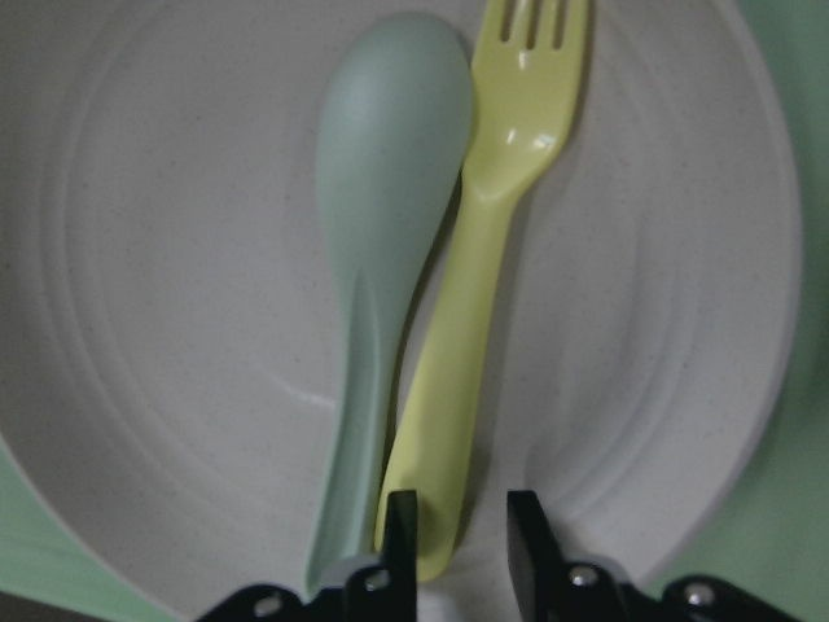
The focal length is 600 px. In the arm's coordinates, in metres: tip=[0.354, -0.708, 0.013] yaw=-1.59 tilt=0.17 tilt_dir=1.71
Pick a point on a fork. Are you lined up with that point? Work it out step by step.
Fork: at (527, 61)
Spot straight below the gripper: (462, 528)
Gap right in the picture ≈ 0.017 m
Gap up in the picture ≈ 0.115 m
Picture right, in the arm's axes = (cos(yaw), sin(yaw)) = (cos(-1.59), sin(-1.59)) = (-0.019, -1.000)
Picture up, in the arm's axes = (-sin(yaw), cos(yaw)) = (1.000, -0.019)
Move = gap right × picture right + gap up × picture up = 0.017 × (-0.019, -1.000) + 0.115 × (1.000, -0.019) = (0.115, -0.019) m
Goal = tip + move = (0.354, -0.708) + (0.115, -0.019) = (0.469, -0.727) m
Length of the move = √(0.115² + (-0.019)²) = 0.117 m
Lined up (within 0.02 m)? 0.117 ≥ 0.02, so no
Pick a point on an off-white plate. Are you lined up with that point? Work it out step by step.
Off-white plate: at (169, 368)
Spot straight below the gripper: (462, 528)
Gap right in the picture ≈ -0.083 m
Gap up in the picture ≈ 0.042 m
Picture right, in the arm's axes = (cos(yaw), sin(yaw)) = (cos(-1.59), sin(-1.59)) = (-0.019, -1.000)
Picture up, in the arm's axes = (-sin(yaw), cos(yaw)) = (1.000, -0.019)
Move = gap right × picture right + gap up × picture up = -0.083 × (-0.019, -1.000) + 0.042 × (1.000, -0.019) = (0.044, 0.082) m
Goal = tip + move = (0.354, -0.708) + (0.044, 0.082) = (0.398, -0.626) m
Length of the move = √(0.044² + 0.082²) = 0.093 m
Lined up (within 0.02 m)? 0.093 ≥ 0.02, so no
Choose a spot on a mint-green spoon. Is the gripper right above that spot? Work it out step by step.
Mint-green spoon: at (395, 122)
Spot straight below the gripper: (462, 528)
Gap right in the picture ≈ -0.011 m
Gap up in the picture ≈ 0.103 m
Picture right, in the arm's axes = (cos(yaw), sin(yaw)) = (cos(-1.59), sin(-1.59)) = (-0.019, -1.000)
Picture up, in the arm's axes = (-sin(yaw), cos(yaw)) = (1.000, -0.019)
Move = gap right × picture right + gap up × picture up = -0.011 × (-0.019, -1.000) + 0.103 × (1.000, -0.019) = (0.103, 0.009) m
Goal = tip + move = (0.354, -0.708) + (0.103, 0.009) = (0.457, -0.699) m
Length of the move = √(0.103² + 0.009²) = 0.103 m
Lined up (within 0.02 m)? 0.103 ≥ 0.02, so no
